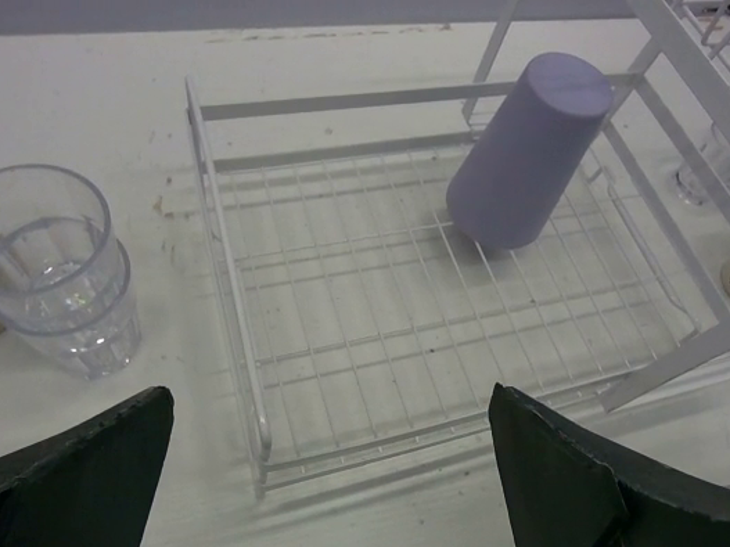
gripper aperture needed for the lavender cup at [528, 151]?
71 mm
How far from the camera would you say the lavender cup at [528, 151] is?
363 mm
